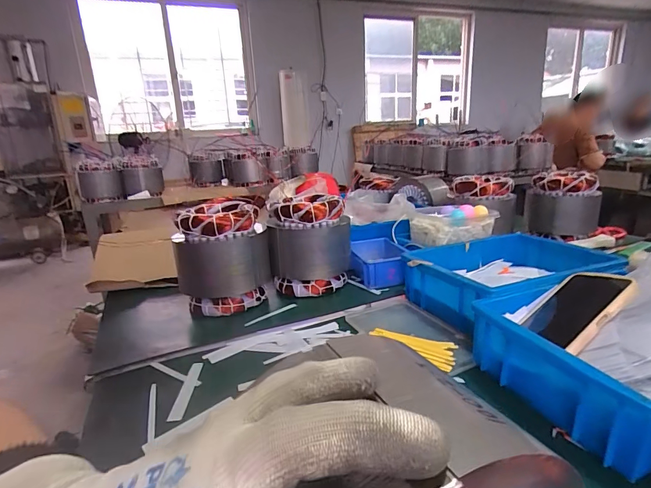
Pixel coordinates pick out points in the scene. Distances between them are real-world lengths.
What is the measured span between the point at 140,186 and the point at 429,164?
1.308 m

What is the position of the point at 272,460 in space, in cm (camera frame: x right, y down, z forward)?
(-1.5, 6.2, 10.7)

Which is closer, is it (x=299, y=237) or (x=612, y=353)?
(x=612, y=353)

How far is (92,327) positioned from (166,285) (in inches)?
63.20

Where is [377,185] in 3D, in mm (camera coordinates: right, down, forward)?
(162, -182, 1177)

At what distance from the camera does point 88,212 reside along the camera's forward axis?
1.629m

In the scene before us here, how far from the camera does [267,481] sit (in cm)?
10.7

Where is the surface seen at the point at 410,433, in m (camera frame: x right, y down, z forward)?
(0.024, 0.054, 0.108)

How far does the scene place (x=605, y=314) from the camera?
0.405 m

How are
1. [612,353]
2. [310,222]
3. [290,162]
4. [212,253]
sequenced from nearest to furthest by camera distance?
[612,353], [212,253], [310,222], [290,162]

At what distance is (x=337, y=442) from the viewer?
107 millimetres

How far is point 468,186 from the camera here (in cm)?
88.0

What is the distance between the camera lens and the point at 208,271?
22.74 inches

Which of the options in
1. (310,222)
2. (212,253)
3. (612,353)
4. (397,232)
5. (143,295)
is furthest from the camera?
(397,232)

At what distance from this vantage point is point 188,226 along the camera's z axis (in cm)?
57.3

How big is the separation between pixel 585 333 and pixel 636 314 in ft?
0.173

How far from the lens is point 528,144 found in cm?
161.6

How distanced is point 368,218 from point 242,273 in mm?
311

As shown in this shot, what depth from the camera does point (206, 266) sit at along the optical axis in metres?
0.579

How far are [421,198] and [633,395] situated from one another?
0.825 meters

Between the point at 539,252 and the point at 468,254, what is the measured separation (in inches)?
4.87

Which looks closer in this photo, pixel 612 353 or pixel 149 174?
pixel 612 353

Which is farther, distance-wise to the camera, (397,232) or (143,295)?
(397,232)
